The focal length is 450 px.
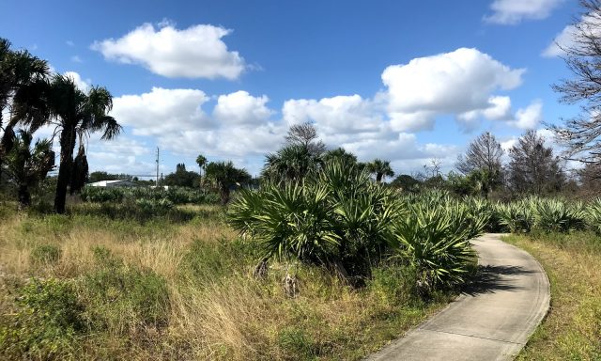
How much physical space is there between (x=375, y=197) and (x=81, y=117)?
770 inches

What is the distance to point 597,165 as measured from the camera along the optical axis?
18656 mm

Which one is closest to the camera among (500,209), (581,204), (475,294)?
(475,294)

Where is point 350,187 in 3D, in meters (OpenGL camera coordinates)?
(1.10, -0.15, -9.91)

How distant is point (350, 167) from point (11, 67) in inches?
719

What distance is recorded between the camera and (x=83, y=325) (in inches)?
230

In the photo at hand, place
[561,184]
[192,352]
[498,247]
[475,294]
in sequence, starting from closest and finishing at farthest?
[192,352] < [475,294] < [498,247] < [561,184]

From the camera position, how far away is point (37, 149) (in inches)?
920

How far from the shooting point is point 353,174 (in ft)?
34.1

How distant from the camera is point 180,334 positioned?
5816 millimetres

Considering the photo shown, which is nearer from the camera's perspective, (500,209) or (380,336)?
(380,336)

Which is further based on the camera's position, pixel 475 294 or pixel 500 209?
pixel 500 209

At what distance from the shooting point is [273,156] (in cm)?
2259

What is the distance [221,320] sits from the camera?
19.1ft

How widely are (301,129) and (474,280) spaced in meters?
46.8

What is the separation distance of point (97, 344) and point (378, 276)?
454cm

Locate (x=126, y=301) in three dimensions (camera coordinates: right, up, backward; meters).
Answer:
(-2.56, -1.77, -6.62)

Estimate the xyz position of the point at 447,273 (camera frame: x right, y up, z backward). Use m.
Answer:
(2.75, -1.73, -8.44)

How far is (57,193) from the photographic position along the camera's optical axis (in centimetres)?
2275

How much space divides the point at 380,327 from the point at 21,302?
4852mm

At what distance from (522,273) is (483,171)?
33.0m

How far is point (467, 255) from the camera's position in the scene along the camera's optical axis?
9156mm

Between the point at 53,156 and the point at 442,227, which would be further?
the point at 53,156
